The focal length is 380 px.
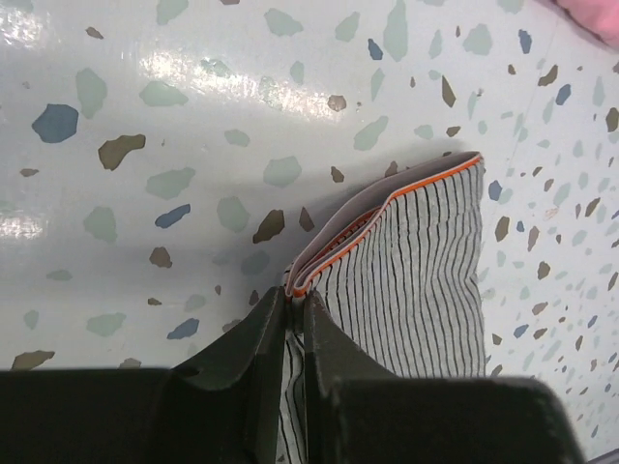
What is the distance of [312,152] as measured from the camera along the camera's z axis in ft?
0.605

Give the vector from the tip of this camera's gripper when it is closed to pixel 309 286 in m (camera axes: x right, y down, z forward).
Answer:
(0.006, -0.004, 0.004)

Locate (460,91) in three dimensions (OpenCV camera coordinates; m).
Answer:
(0.083, -0.082, 0.214)

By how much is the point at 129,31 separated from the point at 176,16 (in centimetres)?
1.8

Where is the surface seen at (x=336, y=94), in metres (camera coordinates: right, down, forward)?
(0.010, -0.068, 0.180)

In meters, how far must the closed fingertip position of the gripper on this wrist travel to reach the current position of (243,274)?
0.049

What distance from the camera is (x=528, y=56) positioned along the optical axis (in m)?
0.229

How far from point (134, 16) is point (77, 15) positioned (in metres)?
0.018

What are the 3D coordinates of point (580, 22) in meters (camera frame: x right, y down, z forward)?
(0.165, -0.132, 0.232)

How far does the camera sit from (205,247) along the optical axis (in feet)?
0.575

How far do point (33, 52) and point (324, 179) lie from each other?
0.124 m

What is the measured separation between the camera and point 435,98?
20.7 cm

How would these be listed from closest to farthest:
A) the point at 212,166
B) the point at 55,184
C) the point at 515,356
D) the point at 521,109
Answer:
the point at 55,184 → the point at 212,166 → the point at 521,109 → the point at 515,356

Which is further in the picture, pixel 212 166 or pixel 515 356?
pixel 515 356

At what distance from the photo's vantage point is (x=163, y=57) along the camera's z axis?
14.4 cm

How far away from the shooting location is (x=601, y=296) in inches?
14.76

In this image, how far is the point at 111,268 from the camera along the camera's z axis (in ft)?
0.523

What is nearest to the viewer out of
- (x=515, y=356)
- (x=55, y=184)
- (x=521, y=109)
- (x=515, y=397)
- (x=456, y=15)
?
(x=515, y=397)

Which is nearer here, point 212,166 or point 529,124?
point 212,166

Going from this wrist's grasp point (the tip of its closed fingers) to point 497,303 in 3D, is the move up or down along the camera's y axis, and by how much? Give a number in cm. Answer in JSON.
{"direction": "down", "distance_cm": 2.9}

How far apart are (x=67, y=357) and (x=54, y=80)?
0.113 meters

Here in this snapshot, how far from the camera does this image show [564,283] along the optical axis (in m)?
0.334

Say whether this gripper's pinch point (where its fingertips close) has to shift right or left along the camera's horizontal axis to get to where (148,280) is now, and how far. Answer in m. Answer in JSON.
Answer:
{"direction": "left", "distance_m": 0.067}

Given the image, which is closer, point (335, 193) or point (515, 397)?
point (515, 397)

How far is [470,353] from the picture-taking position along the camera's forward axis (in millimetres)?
265

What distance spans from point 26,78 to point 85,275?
7.6 centimetres

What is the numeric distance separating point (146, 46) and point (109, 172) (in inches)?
1.97
